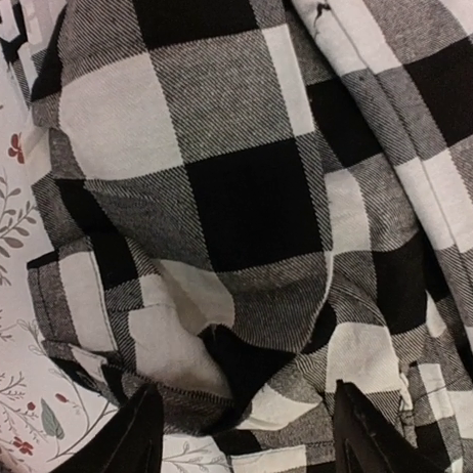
[request] How much left-right adjustment before the fingers are lined up with the cloth @ x=293, y=204?
[reply] 0.6 inches right.
[request] How far should the end effector advance along its axis to be level with the cloth @ x=293, y=204?
[reply] 1.7 inches.
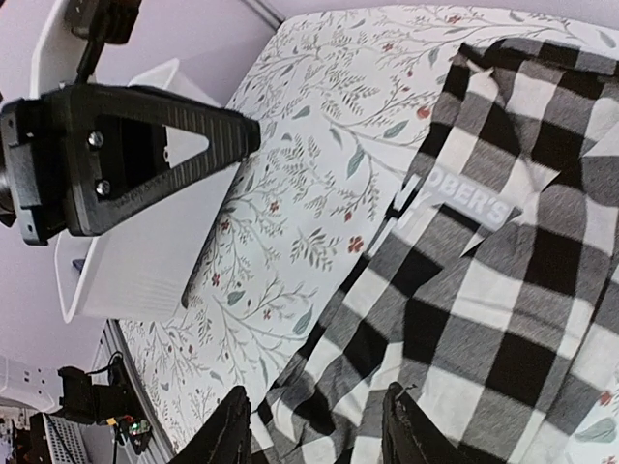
[request] How much left-right adjustment before the fingers are lined up with the cloth @ x=485, y=319?
[reply] 4.4 inches right.
[request] How far should the end effector advance along its axis to be level with the cloth @ x=485, y=319?
[reply] 3.3 inches.
